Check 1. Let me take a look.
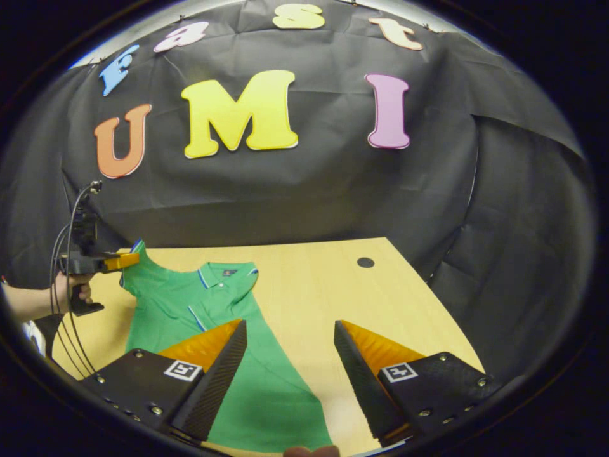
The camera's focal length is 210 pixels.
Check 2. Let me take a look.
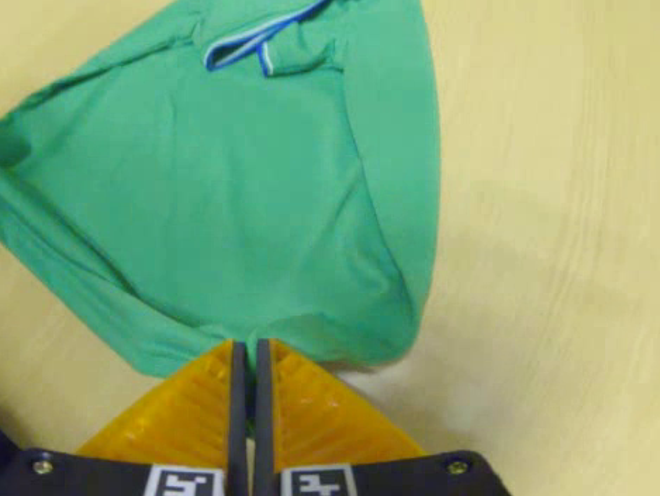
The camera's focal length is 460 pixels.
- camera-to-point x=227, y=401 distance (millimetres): 112
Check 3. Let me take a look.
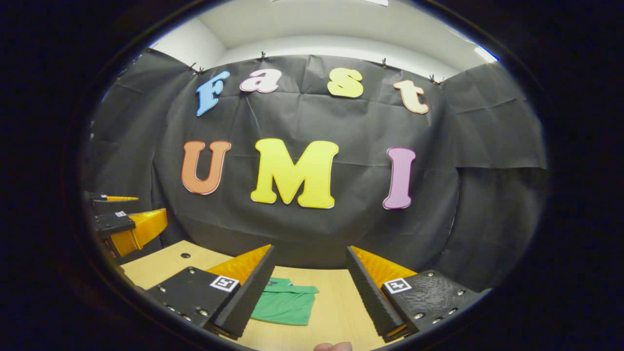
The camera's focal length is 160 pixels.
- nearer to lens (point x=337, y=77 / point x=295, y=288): point x=295, y=288
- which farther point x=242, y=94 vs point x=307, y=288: point x=242, y=94
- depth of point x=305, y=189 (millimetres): 631
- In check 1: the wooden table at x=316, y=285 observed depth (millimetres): 498
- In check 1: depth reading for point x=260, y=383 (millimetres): 237
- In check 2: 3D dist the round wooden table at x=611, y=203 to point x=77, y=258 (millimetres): 315
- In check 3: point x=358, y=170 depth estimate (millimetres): 630
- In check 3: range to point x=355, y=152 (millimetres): 635
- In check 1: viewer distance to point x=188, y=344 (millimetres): 90
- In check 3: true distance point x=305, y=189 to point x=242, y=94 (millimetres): 644
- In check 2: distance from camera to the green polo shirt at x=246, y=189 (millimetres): 255
